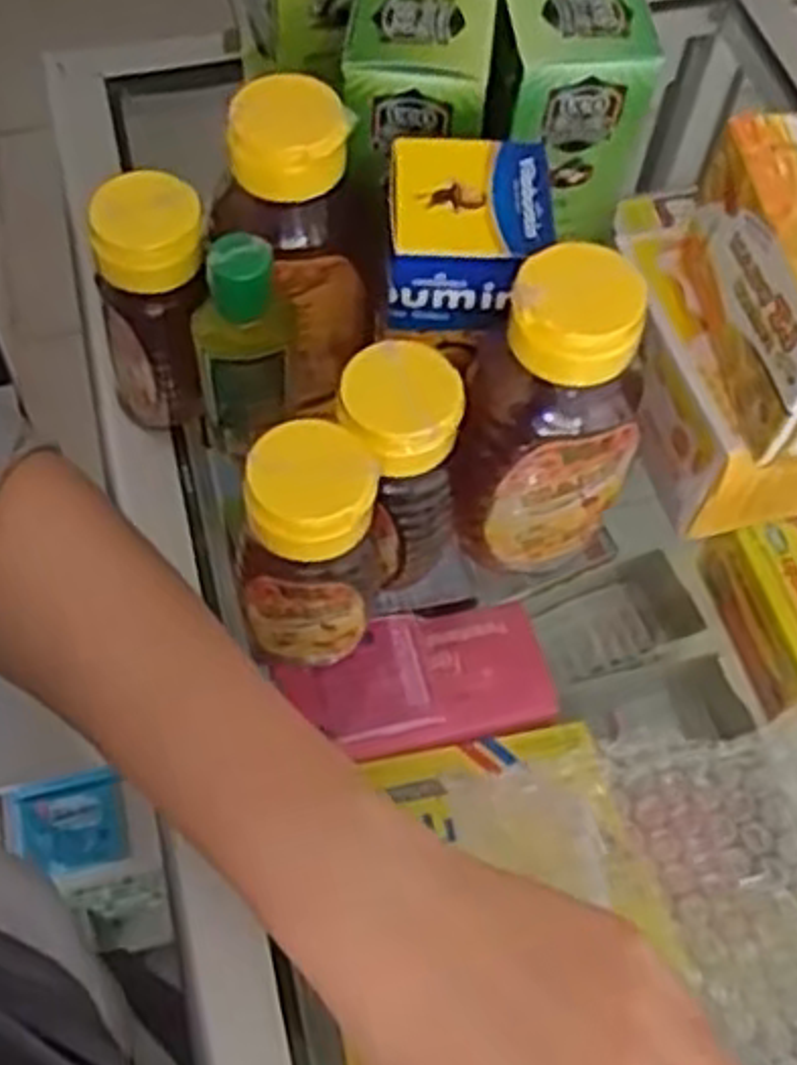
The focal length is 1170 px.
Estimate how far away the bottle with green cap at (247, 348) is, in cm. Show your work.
Edge pixels: (214, 240), (244, 458)
True size ≈ 8.0 cm
Size in the image = √((244 - 214)² + (458 - 240)²) = 220 px
Depth = focal length × true size / size in the image = 1170 × 8.0 / 220 = 42.5 cm
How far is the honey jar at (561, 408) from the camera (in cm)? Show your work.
Edge pixels: (583, 242), (524, 576)
True size ≈ 11.4 cm
Size in the image = √((583 - 524)² + (576 - 242)²) = 339 px
Depth = focal length × true size / size in the image = 1170 × 11.4 / 339 = 39.3 cm
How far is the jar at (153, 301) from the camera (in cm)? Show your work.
Edge pixels: (145, 170), (145, 429)
True size ≈ 9.7 cm
Size in the image = 429 - 170 = 259 px
Depth = focal length × true size / size in the image = 1170 × 9.7 / 259 = 43.8 cm
